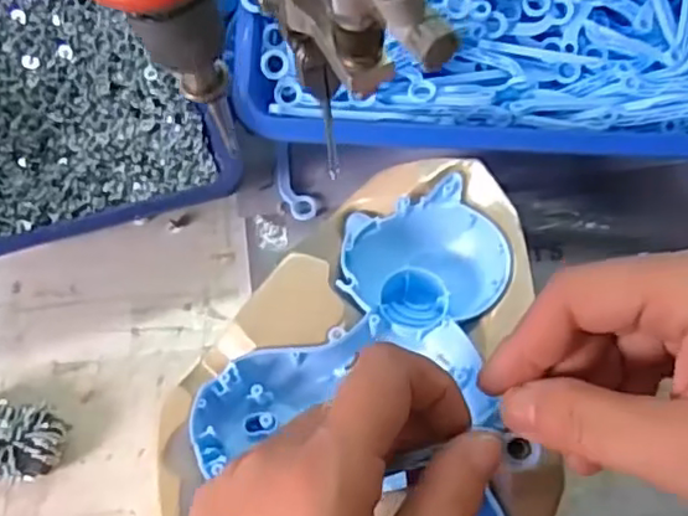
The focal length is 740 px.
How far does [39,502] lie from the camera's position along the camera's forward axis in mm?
330

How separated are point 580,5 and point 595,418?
0.245 meters

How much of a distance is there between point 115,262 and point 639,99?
27.1cm

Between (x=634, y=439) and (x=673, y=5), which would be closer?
(x=634, y=439)

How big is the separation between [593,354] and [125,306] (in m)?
0.235

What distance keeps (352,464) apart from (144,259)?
215 mm

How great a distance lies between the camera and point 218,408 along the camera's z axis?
0.996 ft

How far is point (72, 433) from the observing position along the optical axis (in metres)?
0.340

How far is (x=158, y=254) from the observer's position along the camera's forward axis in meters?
0.378

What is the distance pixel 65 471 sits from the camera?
0.334 metres

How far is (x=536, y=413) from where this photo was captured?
0.217 m

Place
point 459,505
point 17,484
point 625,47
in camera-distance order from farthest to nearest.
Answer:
point 625,47, point 17,484, point 459,505

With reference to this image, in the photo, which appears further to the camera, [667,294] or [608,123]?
[608,123]

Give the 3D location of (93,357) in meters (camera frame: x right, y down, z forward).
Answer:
(-0.121, 0.048, 0.358)

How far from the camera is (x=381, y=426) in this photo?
20.6 centimetres

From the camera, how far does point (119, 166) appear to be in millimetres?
365

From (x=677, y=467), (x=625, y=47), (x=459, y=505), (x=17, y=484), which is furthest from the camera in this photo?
(x=625, y=47)

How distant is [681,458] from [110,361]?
26.3cm

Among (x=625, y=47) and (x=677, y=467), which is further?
(x=625, y=47)

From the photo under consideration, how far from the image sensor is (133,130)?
37.2 cm

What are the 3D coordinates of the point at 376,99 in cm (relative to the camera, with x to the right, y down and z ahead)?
(1.6, -7.7, 35.9)

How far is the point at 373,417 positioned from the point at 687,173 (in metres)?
0.276

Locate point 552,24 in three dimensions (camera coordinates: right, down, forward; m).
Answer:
(0.106, -0.119, 0.374)
